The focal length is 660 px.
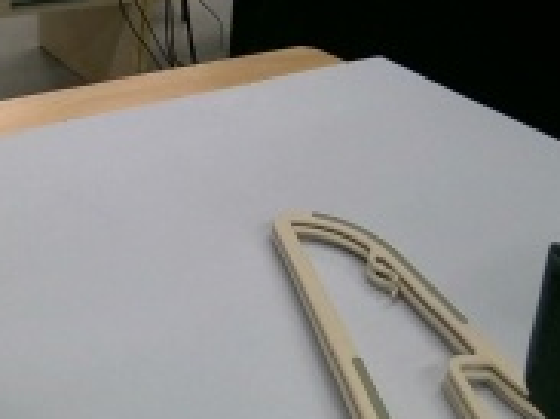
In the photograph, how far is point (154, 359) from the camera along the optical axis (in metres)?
0.325

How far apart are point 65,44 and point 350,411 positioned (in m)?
1.910

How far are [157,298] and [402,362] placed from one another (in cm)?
13.5

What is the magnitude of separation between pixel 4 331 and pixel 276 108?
36.0 centimetres

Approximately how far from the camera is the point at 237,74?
0.697 metres

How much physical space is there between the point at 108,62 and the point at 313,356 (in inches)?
65.02

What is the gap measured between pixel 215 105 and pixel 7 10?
3.632ft

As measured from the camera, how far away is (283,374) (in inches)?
13.25

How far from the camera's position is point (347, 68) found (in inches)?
28.78

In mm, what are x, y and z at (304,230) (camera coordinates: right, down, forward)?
(14, 14, 443)

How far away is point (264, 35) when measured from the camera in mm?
1512

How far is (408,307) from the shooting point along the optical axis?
407 mm

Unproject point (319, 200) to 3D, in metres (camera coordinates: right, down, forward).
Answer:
(0.026, -0.006, 0.490)

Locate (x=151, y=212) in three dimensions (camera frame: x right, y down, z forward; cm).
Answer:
(-8.5, 0.2, 43.2)

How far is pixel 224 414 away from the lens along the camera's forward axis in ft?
1.005

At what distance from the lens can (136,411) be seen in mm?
295

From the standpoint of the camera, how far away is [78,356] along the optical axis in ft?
1.030

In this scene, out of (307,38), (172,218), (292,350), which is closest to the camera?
(292,350)

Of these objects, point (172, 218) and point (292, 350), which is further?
point (172, 218)

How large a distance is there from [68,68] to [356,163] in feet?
5.513

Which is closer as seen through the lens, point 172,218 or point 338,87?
point 172,218

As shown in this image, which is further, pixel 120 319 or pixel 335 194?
pixel 335 194

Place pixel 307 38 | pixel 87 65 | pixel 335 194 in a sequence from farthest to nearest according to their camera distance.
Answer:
pixel 87 65
pixel 307 38
pixel 335 194
